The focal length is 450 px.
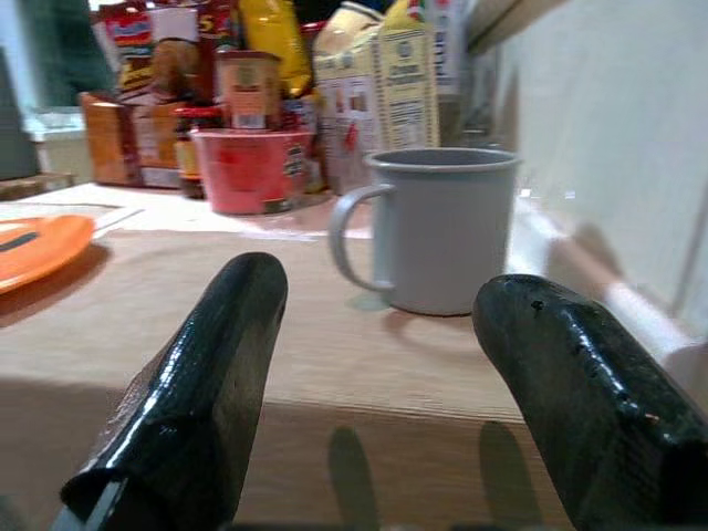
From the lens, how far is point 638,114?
0.188m

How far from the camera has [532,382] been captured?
0.264 ft

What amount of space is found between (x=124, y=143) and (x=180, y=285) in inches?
16.09

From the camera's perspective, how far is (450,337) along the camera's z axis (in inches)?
8.41

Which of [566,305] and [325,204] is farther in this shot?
[325,204]

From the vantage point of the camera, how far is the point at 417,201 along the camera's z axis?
0.218 meters

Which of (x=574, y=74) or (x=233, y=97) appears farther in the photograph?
(x=233, y=97)

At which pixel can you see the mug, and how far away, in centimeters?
(438, 226), 22.0 centimeters

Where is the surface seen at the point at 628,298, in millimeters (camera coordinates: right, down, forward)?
(110, 14, 178)

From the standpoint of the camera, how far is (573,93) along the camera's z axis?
0.858 ft

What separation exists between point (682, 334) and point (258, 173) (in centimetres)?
37.2

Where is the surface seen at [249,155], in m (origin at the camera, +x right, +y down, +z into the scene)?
(-0.101, -0.103, 0.432)

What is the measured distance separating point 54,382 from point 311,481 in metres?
0.110

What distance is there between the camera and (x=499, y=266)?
0.241 metres

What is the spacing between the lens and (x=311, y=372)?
184 mm

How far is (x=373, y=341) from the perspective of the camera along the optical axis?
0.687 feet

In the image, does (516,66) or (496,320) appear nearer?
(496,320)

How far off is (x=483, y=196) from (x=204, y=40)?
1.518 feet
